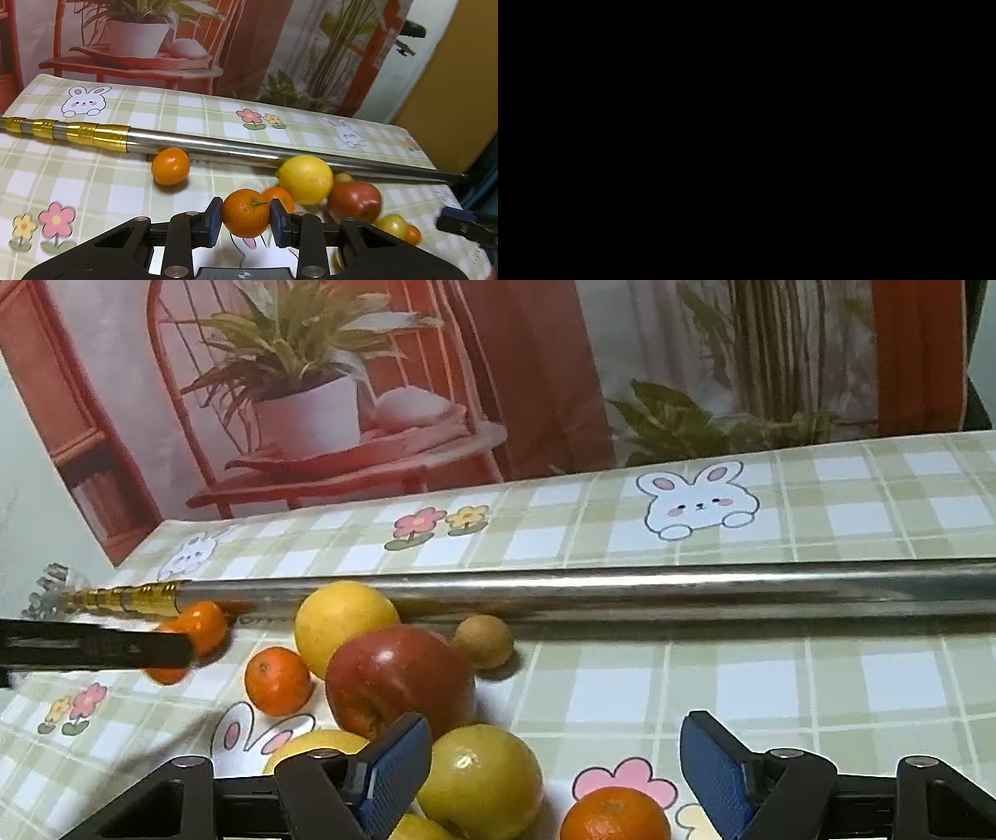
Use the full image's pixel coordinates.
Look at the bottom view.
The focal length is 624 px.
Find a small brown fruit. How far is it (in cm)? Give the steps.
Pixel: (483, 640)
Edges: (467, 618), (506, 664)
Span in the image = sqrt((506 - 467)**2 + (664 - 618)**2) = 60 px
Physical span ~ 2.9 cm
Depth = focal length * physical span / span in the image = 624 * 2.9 / 60 = 30.2 cm
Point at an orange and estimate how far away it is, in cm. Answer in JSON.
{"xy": [613, 833], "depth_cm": 18.6}
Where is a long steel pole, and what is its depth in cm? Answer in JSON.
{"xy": [749, 582], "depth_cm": 26.6}
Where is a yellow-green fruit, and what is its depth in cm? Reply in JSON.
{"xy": [478, 782], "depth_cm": 20.3}
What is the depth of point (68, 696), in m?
0.38
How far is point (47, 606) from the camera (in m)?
0.51
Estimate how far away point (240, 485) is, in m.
0.72
